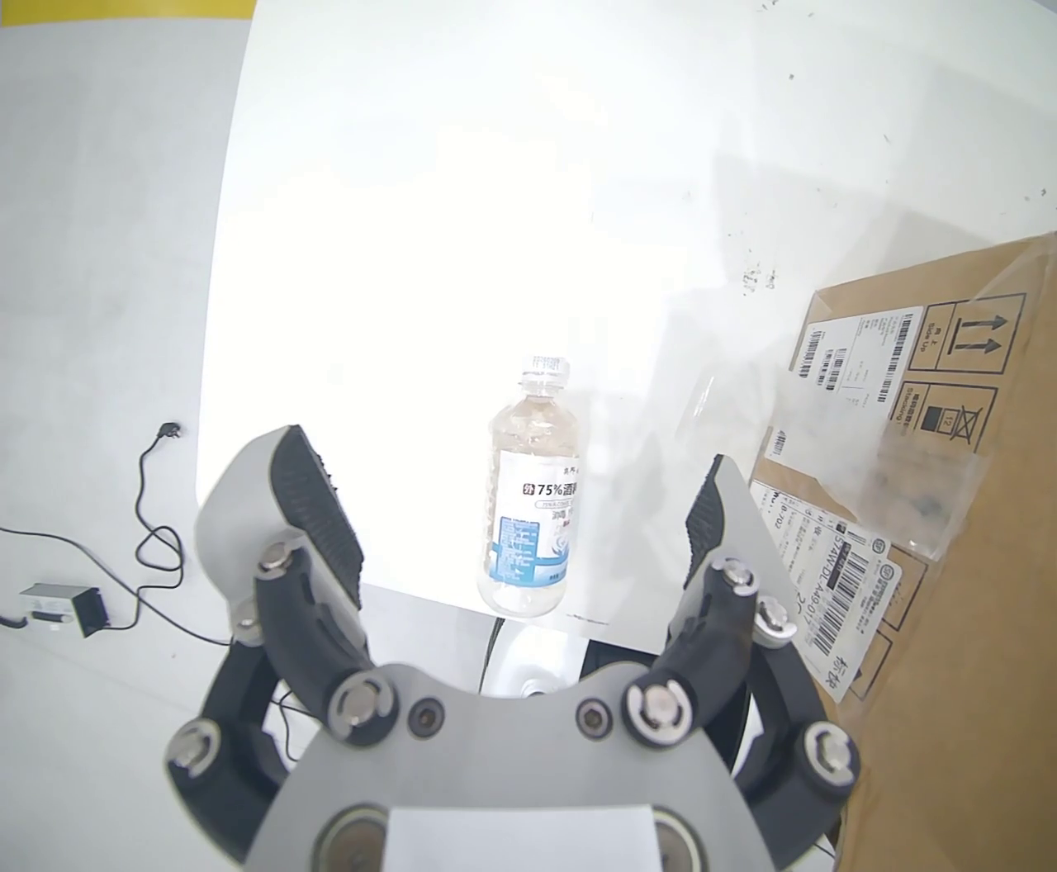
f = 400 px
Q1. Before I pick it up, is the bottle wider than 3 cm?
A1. Yes.

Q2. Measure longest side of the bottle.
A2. 18 cm.

